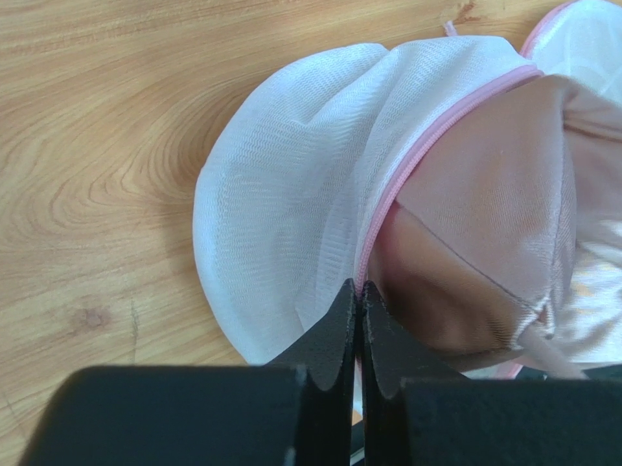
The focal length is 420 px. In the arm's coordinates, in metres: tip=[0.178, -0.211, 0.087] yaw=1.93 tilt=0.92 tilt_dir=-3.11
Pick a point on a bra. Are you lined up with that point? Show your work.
Bra: at (525, 213)
Going straight down, the gripper lands at: (315, 274)
Error right in the image ≈ 0.035 m
Error up in the image ≈ 0.027 m
Image right, in the arm's axes = (cos(yaw), sin(yaw)) = (cos(1.93), sin(1.93)) = (-0.352, 0.936)
Image up, in the arm's axes = (-sin(yaw), cos(yaw)) = (-0.936, -0.352)
Move = error right · image right + error up · image up = 0.035 · (-0.352, 0.936) + 0.027 · (-0.936, -0.352) = (-0.038, 0.023) m
Goal = tip + move = (0.178, -0.211) + (-0.038, 0.023) = (0.140, -0.188) m
Length of the move = √((-0.038)² + 0.023²) = 0.044 m
Lined up (within 0.02 m)? 0.044 ≥ 0.02, so no
